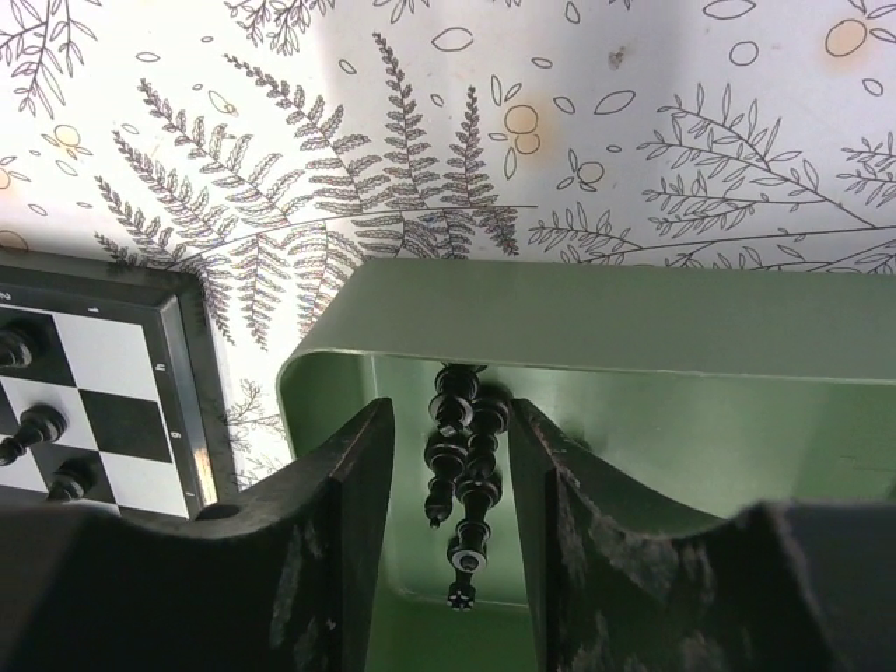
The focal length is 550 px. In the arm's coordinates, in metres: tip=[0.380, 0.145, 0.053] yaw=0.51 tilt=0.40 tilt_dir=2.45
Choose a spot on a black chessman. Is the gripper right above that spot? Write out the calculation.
Black chessman: pixel (42, 423)
Where the gripper would land: (452, 393)
Error right in the image ≈ -0.158 m
Error up in the image ≈ -0.035 m
Image right, in the arm's axes = (cos(yaw), sin(yaw)) = (cos(0.51), sin(0.51)) = (0.873, 0.488)
Image up, in the arm's axes = (-sin(yaw), cos(yaw)) = (-0.488, 0.873)
Move = error right * image right + error up * image up = -0.158 * (0.873, 0.488) + (-0.035) * (-0.488, 0.873) = (-0.121, -0.108) m
Target = tip + move = (0.380, 0.145) + (-0.121, -0.108) = (0.259, 0.037) m
Length of the move = sqrt((-0.121)^2 + (-0.108)^2) = 0.162 m
Lined up (within 0.02 m)? 0.162 >= 0.02, so no
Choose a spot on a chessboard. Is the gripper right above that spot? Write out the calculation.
Chessboard: pixel (119, 336)
Where the gripper would land: (452, 393)
Error right in the image ≈ -0.117 m
Error up in the image ≈ 0.002 m
Image right, in the arm's axes = (cos(yaw), sin(yaw)) = (cos(0.51), sin(0.51)) = (0.873, 0.488)
Image up, in the arm's axes = (-sin(yaw), cos(yaw)) = (-0.488, 0.873)
Move = error right * image right + error up * image up = -0.117 * (0.873, 0.488) + 0.002 * (-0.488, 0.873) = (-0.103, -0.055) m
Target = tip + move = (0.380, 0.145) + (-0.103, -0.055) = (0.277, 0.090) m
Length of the move = sqrt((-0.103)^2 + (-0.055)^2) = 0.117 m
Lined up (within 0.02 m)? 0.117 >= 0.02, so no
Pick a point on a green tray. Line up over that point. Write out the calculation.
Green tray: pixel (753, 350)
Where the gripper would land: (452, 393)
Error right in the image ≈ 0.070 m
Error up in the image ≈ 0.029 m
Image right, in the arm's axes = (cos(yaw), sin(yaw)) = (cos(0.51), sin(0.51)) = (0.873, 0.488)
Image up, in the arm's axes = (-sin(yaw), cos(yaw)) = (-0.488, 0.873)
Move = error right * image right + error up * image up = 0.070 * (0.873, 0.488) + 0.029 * (-0.488, 0.873) = (0.047, 0.059) m
Target = tip + move = (0.380, 0.145) + (0.047, 0.059) = (0.427, 0.204) m
Length of the move = sqrt(0.047^2 + 0.059^2) = 0.075 m
Already lined up (within 0.02 m)? 0.075 >= 0.02, so no
